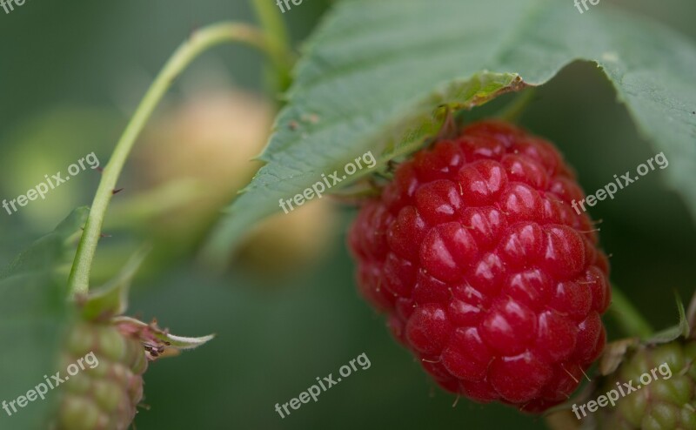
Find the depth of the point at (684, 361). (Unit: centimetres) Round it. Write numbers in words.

Ten centimetres.

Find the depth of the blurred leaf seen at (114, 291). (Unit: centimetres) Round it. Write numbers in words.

Nine centimetres.

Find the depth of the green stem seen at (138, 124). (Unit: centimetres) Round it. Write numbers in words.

Ten centimetres.

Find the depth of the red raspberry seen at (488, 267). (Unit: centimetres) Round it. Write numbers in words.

Ten centimetres.

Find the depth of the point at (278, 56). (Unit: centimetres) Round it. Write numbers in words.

Thirteen centimetres.

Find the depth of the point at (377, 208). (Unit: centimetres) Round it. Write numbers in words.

Eleven centimetres.

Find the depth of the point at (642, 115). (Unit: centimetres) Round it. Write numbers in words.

Nine centimetres.

